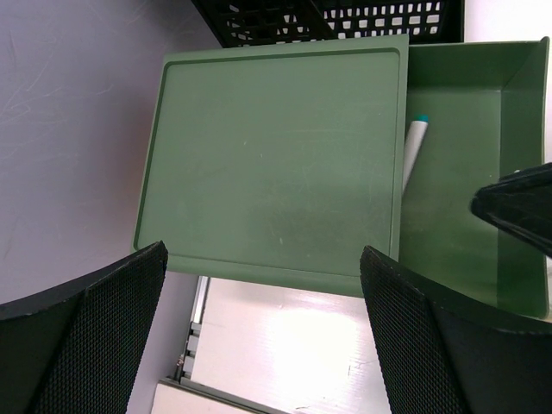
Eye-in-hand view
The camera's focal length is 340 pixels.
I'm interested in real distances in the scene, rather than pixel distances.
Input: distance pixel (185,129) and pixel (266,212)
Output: Around 0.099 m.
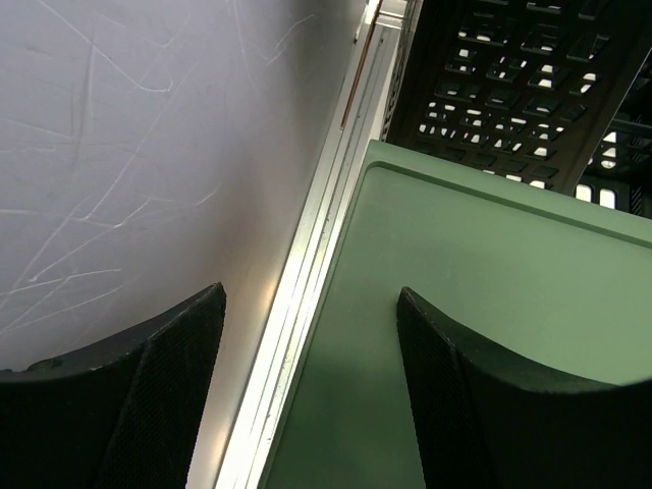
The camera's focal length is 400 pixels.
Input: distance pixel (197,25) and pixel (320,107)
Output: Around 0.235 m.
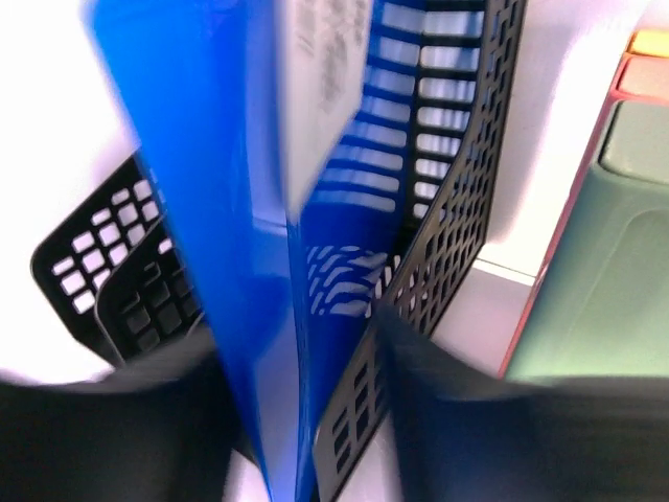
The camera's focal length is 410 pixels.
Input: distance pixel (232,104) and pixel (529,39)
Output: Around 0.296 m.
